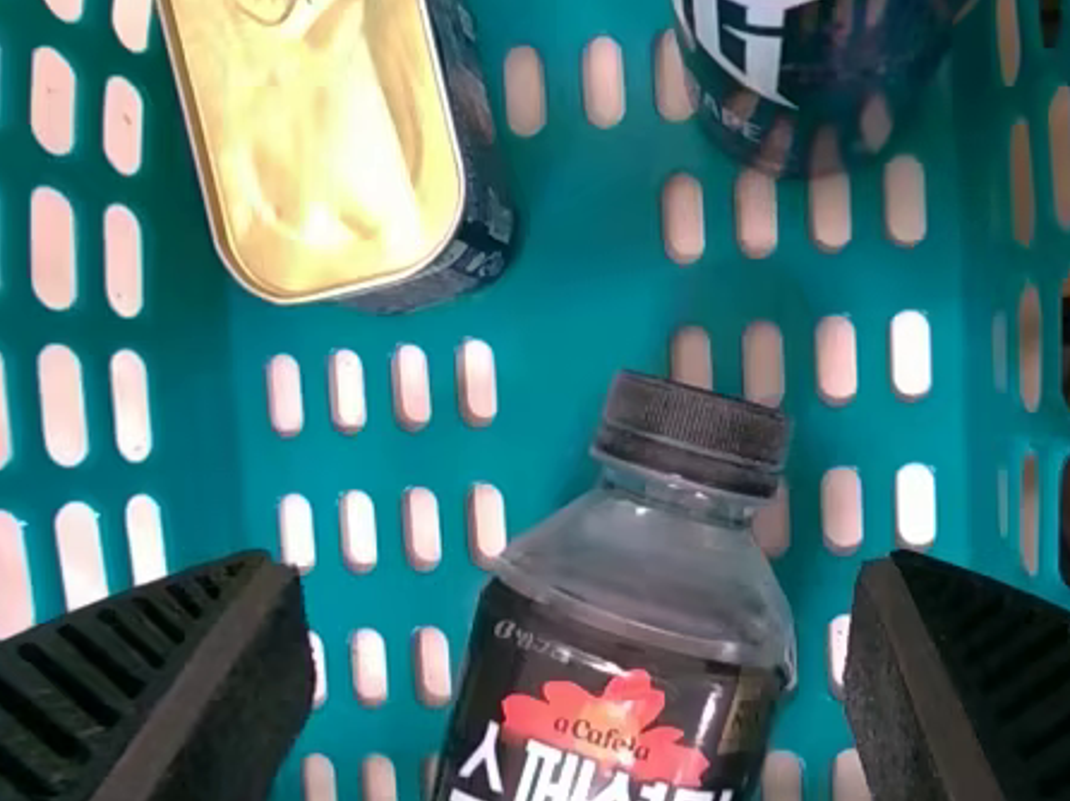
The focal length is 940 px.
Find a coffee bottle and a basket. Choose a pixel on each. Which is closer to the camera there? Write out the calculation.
Coffee bottle: at (610, 747), depth ≈ 17.4 cm
Basket: at (574, 221), depth ≈ 23.7 cm
Compare the depths: 17.4 < 23.7
Closer to the camera: coffee bottle
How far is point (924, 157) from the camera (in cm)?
22.5
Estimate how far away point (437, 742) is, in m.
0.255
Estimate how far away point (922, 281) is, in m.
0.228
